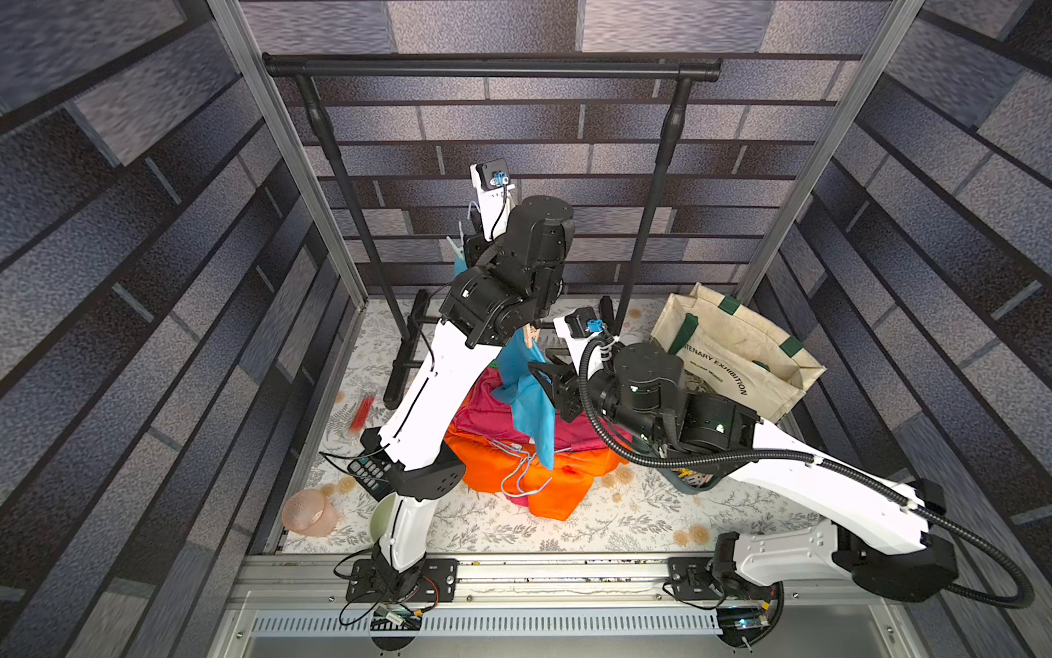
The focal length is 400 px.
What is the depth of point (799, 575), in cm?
55.5
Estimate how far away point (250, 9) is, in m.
0.727
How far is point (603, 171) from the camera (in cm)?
97.1
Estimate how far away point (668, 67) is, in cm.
57.5
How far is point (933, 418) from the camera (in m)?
0.667
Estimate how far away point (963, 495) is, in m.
0.624
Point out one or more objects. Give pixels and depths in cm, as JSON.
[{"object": "aluminium base rail", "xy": [516, 596], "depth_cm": 74.6}]
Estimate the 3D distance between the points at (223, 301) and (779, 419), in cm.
109.2
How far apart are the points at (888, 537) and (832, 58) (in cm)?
89.3
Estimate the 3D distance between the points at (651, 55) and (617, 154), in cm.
20.6
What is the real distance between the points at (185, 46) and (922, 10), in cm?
124.2
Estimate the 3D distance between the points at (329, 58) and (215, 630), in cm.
107.1
